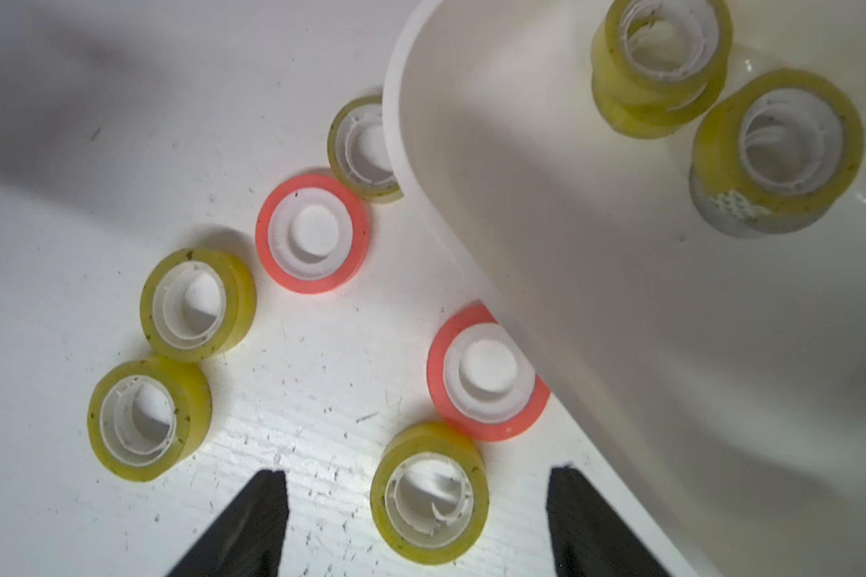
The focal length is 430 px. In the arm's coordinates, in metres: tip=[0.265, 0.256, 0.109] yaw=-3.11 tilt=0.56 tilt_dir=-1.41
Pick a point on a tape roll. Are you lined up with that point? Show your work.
Tape roll: pixel (427, 489)
Spot straight below the gripper: (433, 389)
Gap right in the image ≈ -0.002 m
Gap up in the image ≈ -0.043 m
Image right, in the arm's axes = (cos(yaw), sin(yaw)) = (cos(-3.11), sin(-3.11)) = (-1.000, -0.032)
Image up, in the arm's axes = (-sin(yaw), cos(yaw)) = (0.032, -1.000)
Move = gap right × image right + gap up × image up = -0.002 × (-1.000, -0.032) + (-0.043) × (0.032, -1.000) = (0.001, 0.043) m
Goal = tip + move = (0.265, 0.256) + (0.001, 0.043) = (0.266, 0.299) m
Distance to move = √(0.001² + 0.043²) = 0.043 m
Lined up (within 0.02 m)? 0.043 ≥ 0.02, so no
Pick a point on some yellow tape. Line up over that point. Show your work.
Yellow tape: pixel (184, 339)
Spot straight below the gripper: (433, 389)
Gap right in the image ≈ -0.109 m
Gap up in the image ≈ 0.019 m
Image right, in the arm's axes = (cos(yaw), sin(yaw)) = (cos(-3.11), sin(-3.11)) = (-1.000, -0.032)
Image up, in the arm's axes = (-sin(yaw), cos(yaw)) = (0.032, -1.000)
Move = gap right × image right + gap up × image up = -0.109 × (-1.000, -0.032) + 0.019 × (0.032, -1.000) = (0.110, -0.016) m
Goal = tip + move = (0.265, 0.256) + (0.110, -0.016) = (0.375, 0.240) m
Distance to move = √(0.110² + (-0.016)²) = 0.111 m
Lined up to begin with (within 0.02 m)? 0.111 ≥ 0.02, so no
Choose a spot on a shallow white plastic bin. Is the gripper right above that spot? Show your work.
Shallow white plastic bin: pixel (790, 380)
Spot straight below the gripper: (433, 389)
Gap right in the image ≈ 0.151 m
Gap up in the image ≈ 0.006 m
Image right, in the arm's axes = (cos(yaw), sin(yaw)) = (cos(-3.11), sin(-3.11)) = (-1.000, -0.032)
Image up, in the arm's axes = (-sin(yaw), cos(yaw)) = (0.032, -1.000)
Move = gap right × image right + gap up × image up = 0.151 × (-1.000, -0.032) + 0.006 × (0.032, -1.000) = (-0.151, -0.011) m
Goal = tip + move = (0.265, 0.256) + (-0.151, -0.011) = (0.114, 0.245) m
Distance to move = √((-0.151)² + (-0.011)²) = 0.151 m
Lined up (within 0.02 m)? 0.151 ≥ 0.02, so no
